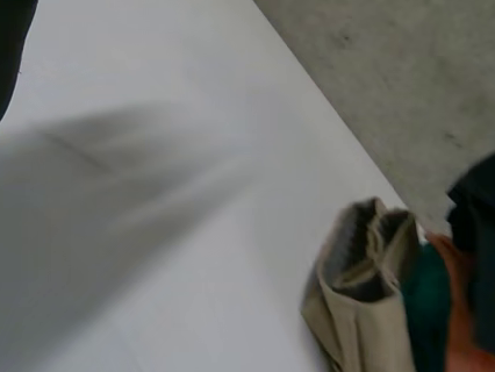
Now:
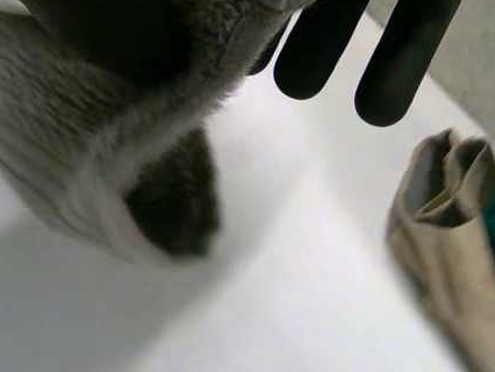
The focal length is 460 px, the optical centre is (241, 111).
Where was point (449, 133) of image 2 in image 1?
[374, 201]
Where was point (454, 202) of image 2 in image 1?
[376, 274]
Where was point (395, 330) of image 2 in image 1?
out of view
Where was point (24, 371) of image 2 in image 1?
out of view
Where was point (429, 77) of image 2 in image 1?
[357, 143]
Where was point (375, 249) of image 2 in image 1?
[289, 318]
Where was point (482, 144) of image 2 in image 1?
[406, 216]
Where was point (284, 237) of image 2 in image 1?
[190, 297]
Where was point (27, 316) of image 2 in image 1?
out of view
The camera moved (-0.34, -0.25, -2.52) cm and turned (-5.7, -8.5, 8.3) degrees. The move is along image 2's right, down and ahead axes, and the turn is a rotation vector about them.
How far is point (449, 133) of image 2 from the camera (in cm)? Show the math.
Same point in image 1: (374, 201)
Lens distortion: small
With the camera's turn undone = (374, 201) rotated by (5.7, 8.5, -8.3) degrees = (458, 132)
Disparity in x = 458 - 449 = 9 px, too small to triangulate
Depth by eye ≈ 42.4 cm
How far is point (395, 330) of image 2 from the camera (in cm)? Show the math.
Same point in image 1: out of view, so can't triangulate
Depth by eye ≈ 27.1 cm
